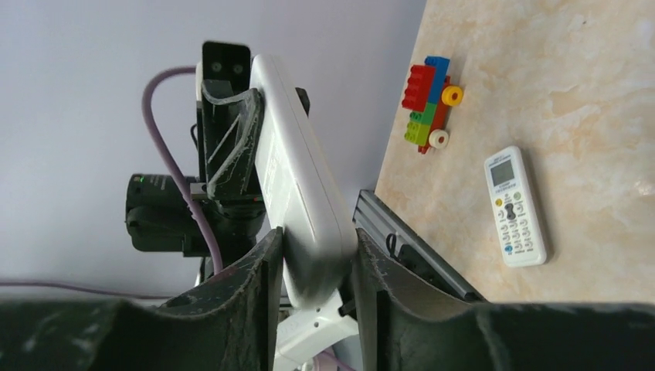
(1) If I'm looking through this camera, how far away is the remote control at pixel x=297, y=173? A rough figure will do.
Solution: Around 127 mm.
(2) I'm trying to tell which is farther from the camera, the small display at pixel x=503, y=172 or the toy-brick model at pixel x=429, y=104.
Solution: The toy-brick model.
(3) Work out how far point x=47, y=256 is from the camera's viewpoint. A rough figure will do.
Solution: Around 608 mm.
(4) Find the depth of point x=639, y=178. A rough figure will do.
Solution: Around 277 mm.
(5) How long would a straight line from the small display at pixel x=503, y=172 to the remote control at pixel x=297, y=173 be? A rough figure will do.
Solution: Around 328 mm.
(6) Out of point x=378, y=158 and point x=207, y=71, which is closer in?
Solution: Point x=207, y=71.
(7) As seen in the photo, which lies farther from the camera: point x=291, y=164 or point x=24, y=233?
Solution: Point x=24, y=233.
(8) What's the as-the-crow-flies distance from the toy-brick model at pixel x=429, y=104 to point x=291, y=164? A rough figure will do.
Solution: Around 405 mm.
